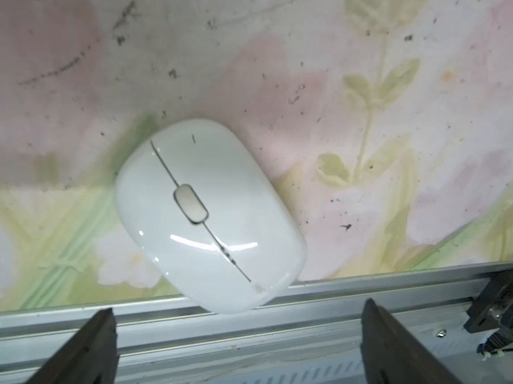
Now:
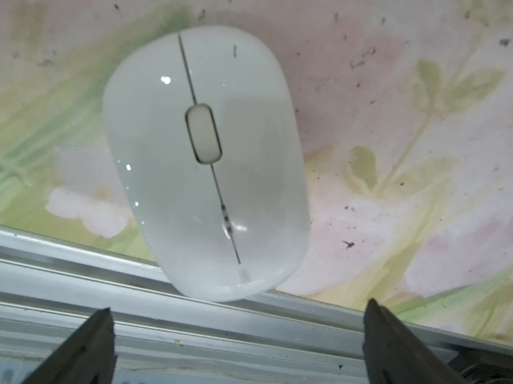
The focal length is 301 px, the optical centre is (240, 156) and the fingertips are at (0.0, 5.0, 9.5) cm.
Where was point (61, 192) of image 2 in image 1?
[105, 268]
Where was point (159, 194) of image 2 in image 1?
[173, 254]
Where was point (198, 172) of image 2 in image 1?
[195, 230]
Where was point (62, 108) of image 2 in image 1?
[87, 212]
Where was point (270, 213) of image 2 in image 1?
[261, 237]
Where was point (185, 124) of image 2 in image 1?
[175, 202]
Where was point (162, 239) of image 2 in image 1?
[187, 283]
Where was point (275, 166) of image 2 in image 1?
[251, 205]
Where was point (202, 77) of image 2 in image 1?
[177, 166]
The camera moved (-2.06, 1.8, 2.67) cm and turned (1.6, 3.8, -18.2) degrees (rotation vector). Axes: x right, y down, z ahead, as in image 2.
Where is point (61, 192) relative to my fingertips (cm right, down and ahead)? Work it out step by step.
Same point in image 1: (105, 268)
Lens distortion: small, but non-square pixels can throw off triangulation
Depth by eye ~ 11.8 cm
Right of the camera = (x - centre x) * depth / focal length = (61 - 240) * 11.8 / 301 = -7.0 cm
Down from the camera = (y - centre y) * depth / focal length = (192 - 156) * 11.8 / 301 = 1.4 cm
From the fingertips = (right, down, depth) - fingertips = (-7.0, 1.4, 11.8) - (0.0, 5.0, 9.5) = (-7.0, -3.6, 2.3) cm
Would closing now pinch that exact spot? no
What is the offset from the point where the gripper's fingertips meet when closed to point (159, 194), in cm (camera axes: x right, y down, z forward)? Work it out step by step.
Same point in image 1: (173, 254)
Lens distortion: small, but non-square pixels can throw off triangulation
Depth by eye ~ 9.0 cm
Right of the camera = (x - centre x) * depth / focal length = (159 - 240) * 9.0 / 301 = -2.4 cm
Down from the camera = (y - centre y) * depth / focal length = (194 - 156) * 9.0 / 301 = 1.1 cm
From the fingertips = (right, down, depth) - fingertips = (-2.4, 1.1, 9.0) - (0.0, 5.0, 9.5) = (-2.4, -3.9, -0.5) cm
Would closing now pinch that exact spot? no
